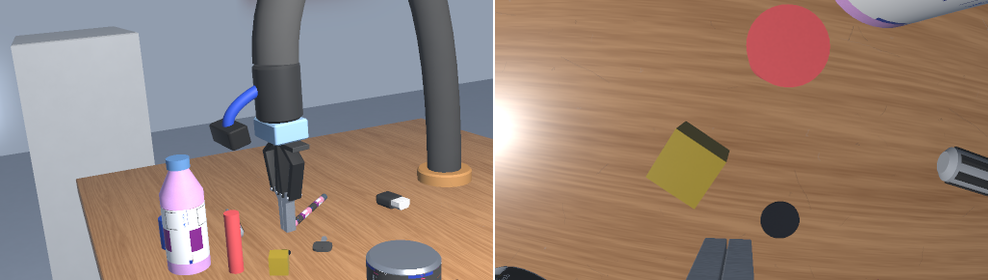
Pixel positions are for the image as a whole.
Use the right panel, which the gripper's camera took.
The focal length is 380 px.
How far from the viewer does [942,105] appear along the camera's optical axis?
0.540 feet

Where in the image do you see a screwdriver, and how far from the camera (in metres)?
(986, 176), 0.153 metres

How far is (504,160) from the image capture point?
0.575ft

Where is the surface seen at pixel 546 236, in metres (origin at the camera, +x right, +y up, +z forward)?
(-0.105, -0.051, 0.182)

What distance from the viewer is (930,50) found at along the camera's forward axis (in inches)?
6.31

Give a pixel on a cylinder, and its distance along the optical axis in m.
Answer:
(787, 45), 0.086 m

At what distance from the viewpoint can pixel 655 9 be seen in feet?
0.528

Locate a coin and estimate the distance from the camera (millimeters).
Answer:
[779, 220], 174 millimeters

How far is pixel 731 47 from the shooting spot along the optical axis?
16.3 cm

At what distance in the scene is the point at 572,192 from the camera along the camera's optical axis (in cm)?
17.7

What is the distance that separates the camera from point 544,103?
0.170 metres

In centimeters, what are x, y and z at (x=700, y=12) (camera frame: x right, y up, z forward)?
(-1.8, 5.6, 16.1)

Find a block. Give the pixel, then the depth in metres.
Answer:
(688, 164), 0.148 metres

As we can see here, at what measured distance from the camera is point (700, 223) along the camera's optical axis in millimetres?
178
